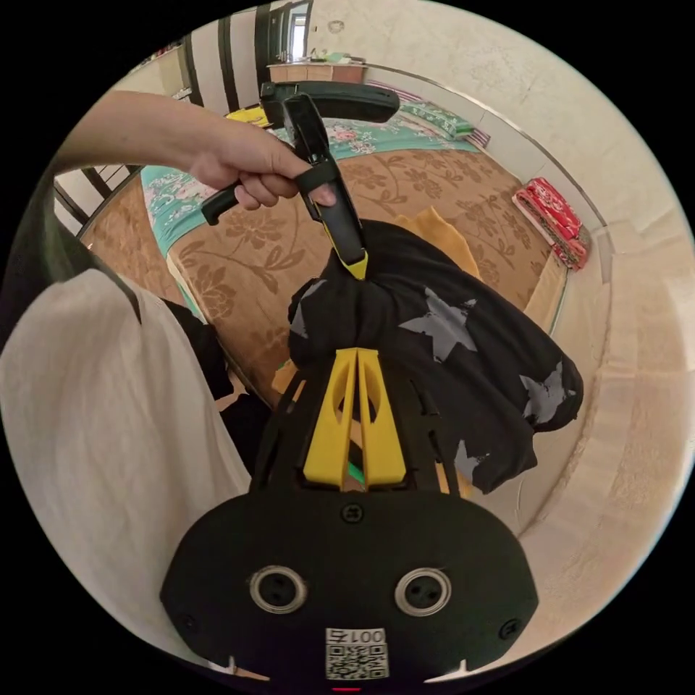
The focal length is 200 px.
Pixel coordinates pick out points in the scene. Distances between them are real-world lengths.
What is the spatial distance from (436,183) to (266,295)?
30.27 inches

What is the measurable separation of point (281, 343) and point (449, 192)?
0.814m

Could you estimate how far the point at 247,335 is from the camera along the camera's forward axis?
395mm

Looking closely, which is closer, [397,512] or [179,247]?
[397,512]

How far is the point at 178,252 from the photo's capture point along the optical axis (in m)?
0.391

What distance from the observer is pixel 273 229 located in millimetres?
465

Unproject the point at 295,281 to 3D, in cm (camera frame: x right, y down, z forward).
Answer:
(-12.7, -16.8, 44.5)

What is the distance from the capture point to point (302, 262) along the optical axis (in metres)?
0.457

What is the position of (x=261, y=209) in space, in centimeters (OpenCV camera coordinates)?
(-25.7, -42.0, 47.1)

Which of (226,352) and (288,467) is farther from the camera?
(226,352)

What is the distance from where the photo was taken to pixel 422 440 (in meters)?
0.068

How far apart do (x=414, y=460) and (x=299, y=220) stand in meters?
0.602

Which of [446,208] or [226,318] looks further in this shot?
[446,208]

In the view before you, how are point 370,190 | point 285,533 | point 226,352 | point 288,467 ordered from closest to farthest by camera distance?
point 285,533
point 288,467
point 226,352
point 370,190

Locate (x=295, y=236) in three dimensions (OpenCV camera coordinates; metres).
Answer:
(-0.142, -0.306, 0.468)

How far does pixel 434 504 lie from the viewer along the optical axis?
4.5 cm

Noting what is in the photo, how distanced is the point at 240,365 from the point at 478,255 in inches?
28.92

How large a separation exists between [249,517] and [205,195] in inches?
33.19

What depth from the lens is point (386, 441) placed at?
2.73 inches

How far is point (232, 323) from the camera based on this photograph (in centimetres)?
39.3

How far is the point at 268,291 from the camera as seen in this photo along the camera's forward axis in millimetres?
430

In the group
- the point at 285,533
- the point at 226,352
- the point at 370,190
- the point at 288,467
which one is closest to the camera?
the point at 285,533

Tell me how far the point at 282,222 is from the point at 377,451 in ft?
1.964
